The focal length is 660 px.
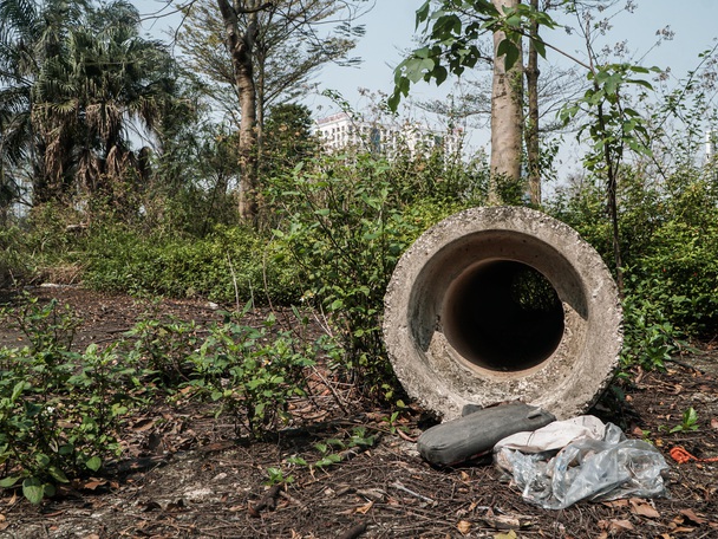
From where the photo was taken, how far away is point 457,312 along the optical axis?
4424 millimetres

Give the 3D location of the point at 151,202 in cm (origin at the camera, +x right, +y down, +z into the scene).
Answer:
(-398, -128, 1275)

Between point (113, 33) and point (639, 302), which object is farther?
point (113, 33)

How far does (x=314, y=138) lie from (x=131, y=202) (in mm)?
4535

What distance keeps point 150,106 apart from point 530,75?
1256 centimetres

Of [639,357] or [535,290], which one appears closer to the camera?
[639,357]

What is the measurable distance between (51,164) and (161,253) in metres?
10.0

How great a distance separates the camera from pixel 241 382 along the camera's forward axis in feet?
11.4

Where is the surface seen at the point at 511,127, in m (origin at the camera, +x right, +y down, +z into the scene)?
(1.71, -1.59, 7.38)

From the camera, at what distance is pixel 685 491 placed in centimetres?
290

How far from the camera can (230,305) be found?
8523mm

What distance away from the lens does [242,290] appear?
8.38 m

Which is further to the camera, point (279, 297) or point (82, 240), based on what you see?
point (82, 240)

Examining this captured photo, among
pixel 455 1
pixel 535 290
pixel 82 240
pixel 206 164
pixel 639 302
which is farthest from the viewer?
pixel 206 164

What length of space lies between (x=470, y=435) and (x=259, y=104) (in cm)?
1412

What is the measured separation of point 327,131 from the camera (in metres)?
11.3

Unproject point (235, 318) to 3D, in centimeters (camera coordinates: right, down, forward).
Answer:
(-73, 29, 395)

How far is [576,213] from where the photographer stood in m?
7.19

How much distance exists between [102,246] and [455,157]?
6246mm

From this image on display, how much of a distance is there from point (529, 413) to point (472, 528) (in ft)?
2.82

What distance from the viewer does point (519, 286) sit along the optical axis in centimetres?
665

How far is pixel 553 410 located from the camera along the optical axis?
3444mm

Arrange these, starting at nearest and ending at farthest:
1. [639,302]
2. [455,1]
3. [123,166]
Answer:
[455,1] < [639,302] < [123,166]
